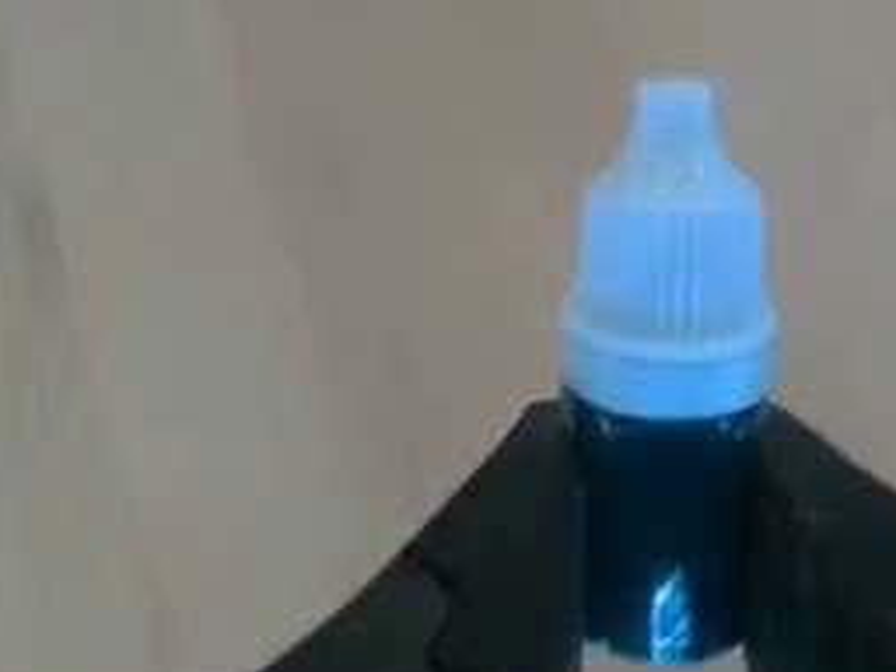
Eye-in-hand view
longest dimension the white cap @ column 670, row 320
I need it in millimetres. approximately 28 millimetres
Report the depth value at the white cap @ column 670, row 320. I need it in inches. approximately 3.5 inches
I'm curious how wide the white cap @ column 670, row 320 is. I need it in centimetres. approximately 1.4 centimetres
